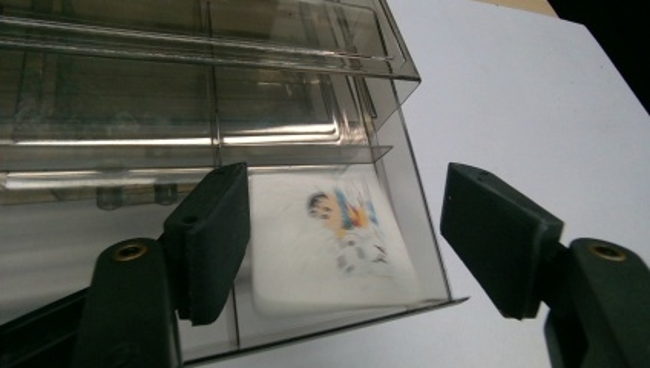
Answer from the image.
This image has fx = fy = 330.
Q: Need the farther of the surface at (x=442, y=172) and the surface at (x=569, y=187) from the camera.
A. the surface at (x=569, y=187)
B. the surface at (x=442, y=172)
A: A
Q: please estimate depth for the surface at (x=65, y=259)
A. 16 cm
B. 33 cm
C. 70 cm
A: A
Q: What distance is there between the surface at (x=65, y=259) and the surface at (x=442, y=172)?
A. 25 cm
B. 52 cm
A: A
Q: Can you tell if the surface at (x=49, y=28) is closer to the camera than the surface at (x=465, y=147)?
A. No
B. Yes
A: B
